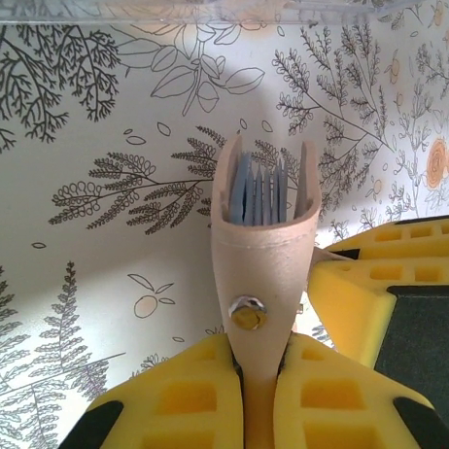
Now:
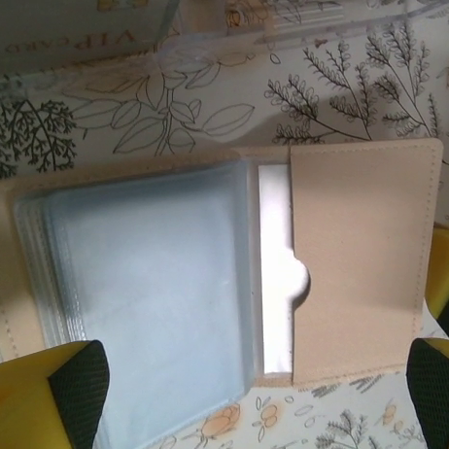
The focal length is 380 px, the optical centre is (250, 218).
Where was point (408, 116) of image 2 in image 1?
[367, 102]
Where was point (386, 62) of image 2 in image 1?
[353, 52]
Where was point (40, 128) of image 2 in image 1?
[86, 58]
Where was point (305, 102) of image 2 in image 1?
[300, 76]
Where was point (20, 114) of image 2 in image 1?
[69, 39]
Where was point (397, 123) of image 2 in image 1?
[359, 107]
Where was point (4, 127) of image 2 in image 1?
[52, 50]
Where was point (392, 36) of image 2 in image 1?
[357, 30]
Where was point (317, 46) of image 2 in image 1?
[310, 26]
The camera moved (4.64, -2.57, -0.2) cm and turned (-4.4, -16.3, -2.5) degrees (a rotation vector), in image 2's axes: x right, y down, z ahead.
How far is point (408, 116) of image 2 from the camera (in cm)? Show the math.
Same point in image 1: (367, 102)
Lens distortion: small
With the camera's turn undone = (367, 102) rotated by (4.4, 16.3, 2.5) degrees = (514, 58)
Parallax in x = 514 − 408 = 106 px
Pixels from centre = 514 − 250 = 264 px
Depth = (focal length × move right − pixels from centre × move ahead) / parallax = (380 × 4.64 − 264 × (-0.2)) / 106 = (1763.2 − (-52.8)) / 106 = 1816 / 106 = 17.1 cm
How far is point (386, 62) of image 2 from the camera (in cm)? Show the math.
Same point in image 1: (353, 52)
Lens distortion: small
With the camera's turn undone = (353, 52) rotated by (4.4, 16.3, 2.5) degrees = (500, -2)
Parallax in x = 500 − 386 = 114 px
Pixels from centre = 500 − 250 = 250 px
Depth = (focal length × move right − pixels from centre × move ahead) / parallax = (380 × 4.64 − 250 × (-0.2)) / 114 = (1763.2 − (-50)) / 114 = 1813.2 / 114 = 15.9 cm
